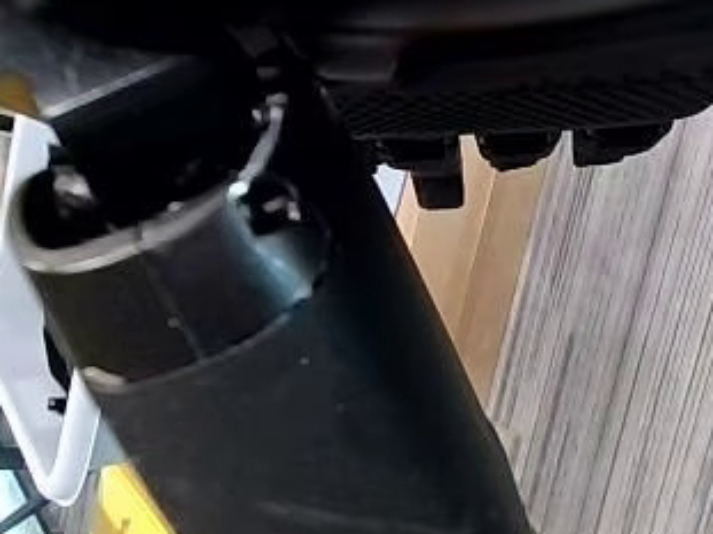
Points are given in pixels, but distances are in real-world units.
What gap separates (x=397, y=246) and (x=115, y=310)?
32mm

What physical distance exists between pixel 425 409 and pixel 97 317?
3.8 cm

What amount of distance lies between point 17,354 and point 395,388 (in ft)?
2.824

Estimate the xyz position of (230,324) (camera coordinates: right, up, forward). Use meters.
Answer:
(-0.013, -0.006, 0.073)

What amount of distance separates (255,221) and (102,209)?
16mm

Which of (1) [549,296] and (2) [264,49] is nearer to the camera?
(2) [264,49]

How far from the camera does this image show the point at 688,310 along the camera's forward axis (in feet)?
2.292

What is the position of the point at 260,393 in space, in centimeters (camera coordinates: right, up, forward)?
(-1.0, -1.4, 7.6)

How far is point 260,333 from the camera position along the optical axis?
74 mm

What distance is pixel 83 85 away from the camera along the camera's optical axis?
0.067 metres

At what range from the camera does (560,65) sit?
67mm

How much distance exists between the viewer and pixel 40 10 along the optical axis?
6.3 centimetres

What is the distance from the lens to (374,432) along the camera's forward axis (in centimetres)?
8.0

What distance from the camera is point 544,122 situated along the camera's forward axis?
0.261 feet

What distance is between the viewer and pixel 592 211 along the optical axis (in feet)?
2.686

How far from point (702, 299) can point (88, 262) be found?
727 mm

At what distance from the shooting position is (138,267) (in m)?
0.069

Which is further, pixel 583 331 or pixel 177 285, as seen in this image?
pixel 583 331

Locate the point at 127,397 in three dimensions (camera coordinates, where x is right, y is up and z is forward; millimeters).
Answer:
(-24, -14, 76)

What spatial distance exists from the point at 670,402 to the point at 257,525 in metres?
0.720
